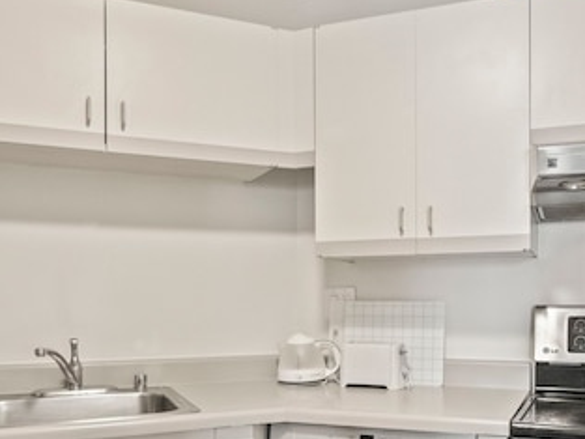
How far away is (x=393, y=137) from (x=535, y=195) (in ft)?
1.65

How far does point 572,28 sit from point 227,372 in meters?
1.61

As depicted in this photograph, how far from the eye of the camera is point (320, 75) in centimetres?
224

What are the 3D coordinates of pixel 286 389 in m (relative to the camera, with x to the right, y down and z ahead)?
(-0.02, 0.59, 2.17)

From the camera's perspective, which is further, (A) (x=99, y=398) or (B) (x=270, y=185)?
(B) (x=270, y=185)

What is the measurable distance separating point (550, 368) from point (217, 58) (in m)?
1.47

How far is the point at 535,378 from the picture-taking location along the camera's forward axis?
199 centimetres

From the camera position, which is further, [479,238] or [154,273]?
[154,273]

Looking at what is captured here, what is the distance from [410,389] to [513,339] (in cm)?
40

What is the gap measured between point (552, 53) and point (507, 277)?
74 cm

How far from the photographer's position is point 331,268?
8.22ft

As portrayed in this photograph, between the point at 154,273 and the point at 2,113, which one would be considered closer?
the point at 2,113

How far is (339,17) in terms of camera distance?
2.64 m

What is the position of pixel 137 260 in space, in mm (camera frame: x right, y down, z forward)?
(-549, 157, 2385)

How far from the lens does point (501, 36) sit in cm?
200

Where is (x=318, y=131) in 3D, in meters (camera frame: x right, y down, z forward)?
(0.09, -0.29, 2.23)

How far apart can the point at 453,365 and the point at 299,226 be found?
2.63 ft

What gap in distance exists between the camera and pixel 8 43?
2.02 meters

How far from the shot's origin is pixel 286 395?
80.4 inches

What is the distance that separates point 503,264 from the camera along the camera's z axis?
221 centimetres

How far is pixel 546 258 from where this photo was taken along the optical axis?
2138 mm
